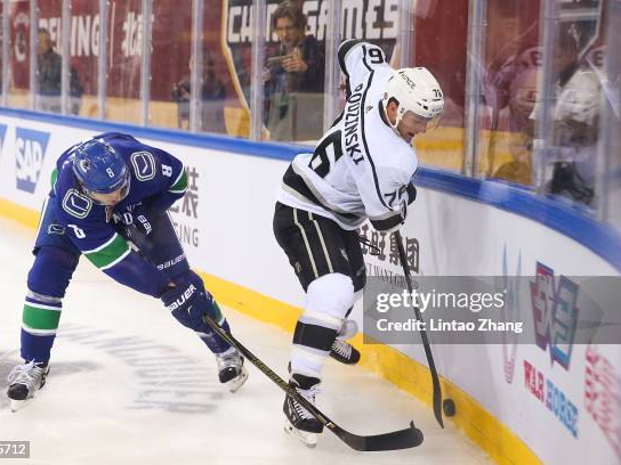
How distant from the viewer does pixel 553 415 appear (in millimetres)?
6265

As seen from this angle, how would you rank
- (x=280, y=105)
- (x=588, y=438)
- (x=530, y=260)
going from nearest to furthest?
(x=588, y=438)
(x=530, y=260)
(x=280, y=105)

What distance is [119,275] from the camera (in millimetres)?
7447

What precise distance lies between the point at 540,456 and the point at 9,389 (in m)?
2.32

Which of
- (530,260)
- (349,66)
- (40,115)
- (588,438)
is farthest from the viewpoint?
(40,115)

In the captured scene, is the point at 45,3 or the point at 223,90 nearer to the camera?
the point at 223,90

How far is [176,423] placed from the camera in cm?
784

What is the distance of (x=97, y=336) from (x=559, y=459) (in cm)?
460

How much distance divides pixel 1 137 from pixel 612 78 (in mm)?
13826

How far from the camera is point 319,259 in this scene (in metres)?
7.65

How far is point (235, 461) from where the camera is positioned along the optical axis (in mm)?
7108

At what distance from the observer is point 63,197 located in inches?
294

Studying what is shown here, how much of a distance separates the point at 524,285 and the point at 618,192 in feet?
5.90

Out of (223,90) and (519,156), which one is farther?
(223,90)

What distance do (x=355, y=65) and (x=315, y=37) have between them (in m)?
2.67

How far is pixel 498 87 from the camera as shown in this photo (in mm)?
8065

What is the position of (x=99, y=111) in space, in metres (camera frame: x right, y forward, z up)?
(-1.43, 15.78, 0.82)

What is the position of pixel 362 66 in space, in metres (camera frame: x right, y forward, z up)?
(0.18, 8.22, 0.59)

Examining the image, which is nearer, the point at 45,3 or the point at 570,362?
the point at 570,362

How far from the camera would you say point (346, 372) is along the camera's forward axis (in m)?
9.34

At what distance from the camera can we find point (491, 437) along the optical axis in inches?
287

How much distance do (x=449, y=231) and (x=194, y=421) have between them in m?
1.15

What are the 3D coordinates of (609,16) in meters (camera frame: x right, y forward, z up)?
(0.69, 5.40, 0.50)
